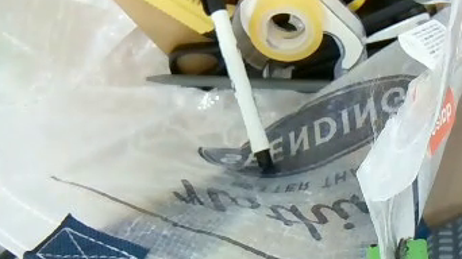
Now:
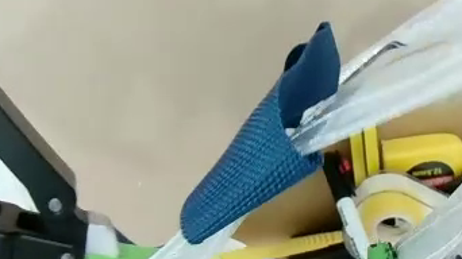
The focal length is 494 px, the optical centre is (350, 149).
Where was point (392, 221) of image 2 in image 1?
[285, 18]
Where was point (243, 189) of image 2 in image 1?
moved
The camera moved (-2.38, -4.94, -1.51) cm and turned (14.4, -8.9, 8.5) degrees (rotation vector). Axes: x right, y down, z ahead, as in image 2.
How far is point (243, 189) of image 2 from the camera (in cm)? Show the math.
Same point in image 1: it moved, so can't triangulate
Estimated depth ≈ 11.0 cm
